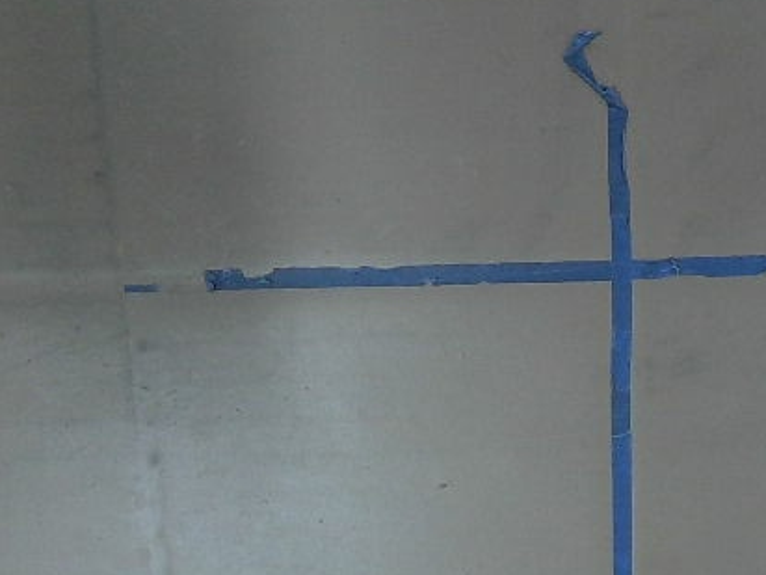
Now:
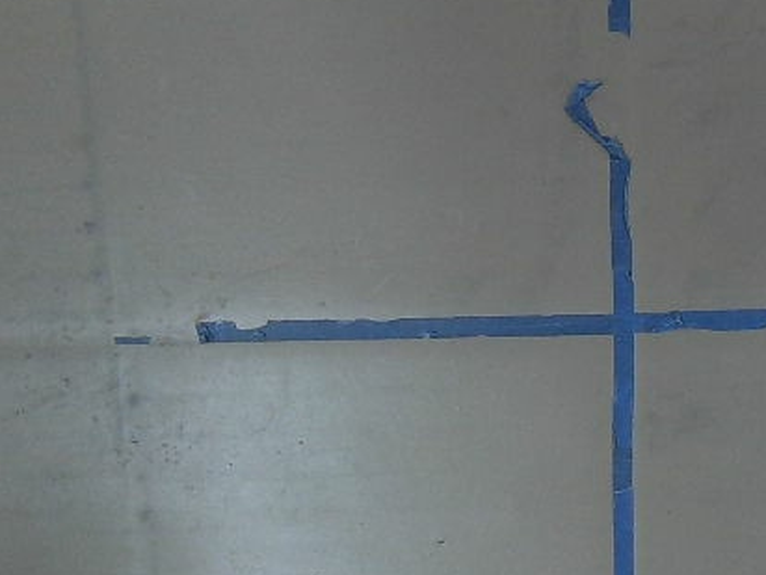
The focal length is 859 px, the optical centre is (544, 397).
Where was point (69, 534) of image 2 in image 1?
[80, 480]
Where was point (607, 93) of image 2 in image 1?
[605, 43]
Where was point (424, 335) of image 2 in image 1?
[427, 282]
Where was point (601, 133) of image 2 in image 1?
[599, 82]
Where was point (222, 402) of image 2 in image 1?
[229, 349]
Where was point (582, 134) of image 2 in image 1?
[581, 84]
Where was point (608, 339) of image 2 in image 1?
[607, 285]
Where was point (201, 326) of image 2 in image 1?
[209, 274]
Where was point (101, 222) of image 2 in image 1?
[110, 171]
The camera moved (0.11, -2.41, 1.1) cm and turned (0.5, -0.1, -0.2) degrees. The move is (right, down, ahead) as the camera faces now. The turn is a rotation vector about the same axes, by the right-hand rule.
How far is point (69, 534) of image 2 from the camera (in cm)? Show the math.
In image 1: (80, 480)
Lens distortion: small
Corrected for the turn = (80, 480) rotated by (-0.5, 0.1, 0.2) degrees = (81, 486)
Shift in y = 486 - 534 = -48 px
Pixels from centre = 486 - 397 = 89 px
Depth = (focal length * move down - pixels from centre * move ahead) / shift = (859 * (-2.41) - 89 * 1.1) / (-48) = (-2070.19 - 97.9) / (-48) = -2168.09 / (-48) = 45.2 cm
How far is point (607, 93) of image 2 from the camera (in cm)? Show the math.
In image 1: (605, 43)
Lens distortion: small
Corrected for the turn = (605, 43) rotated by (-0.5, 0.1, 0.2) degrees = (608, 52)
Shift in y = 52 - 93 = -41 px
Pixels from centre = 52 - 397 = -345 px
Depth = (focal length * move down - pixels from centre * move ahead) / shift = (859 * (-2.41) - (-345) * 1.1) / (-41) = (-2070.19 - (-379.5)) / (-41) = -1690.69 / (-41) = 41.2 cm
